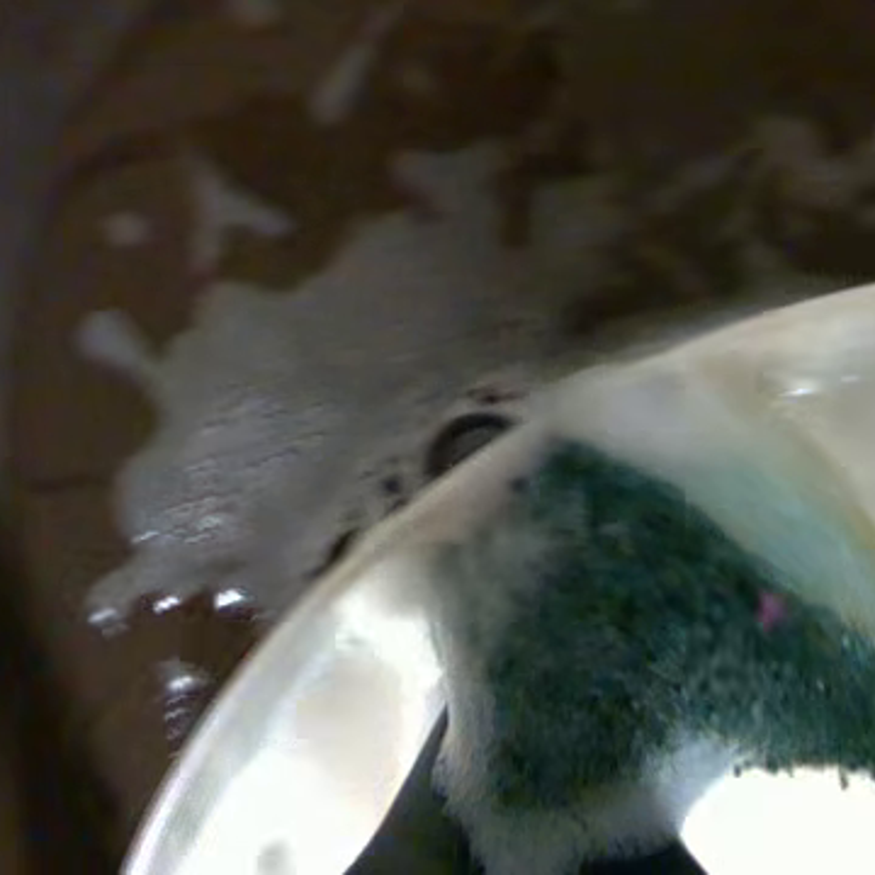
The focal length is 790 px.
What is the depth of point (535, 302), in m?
0.084
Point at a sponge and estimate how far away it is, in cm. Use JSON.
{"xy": [657, 621], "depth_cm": 8.0}
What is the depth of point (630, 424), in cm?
8.3
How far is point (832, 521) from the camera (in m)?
0.091
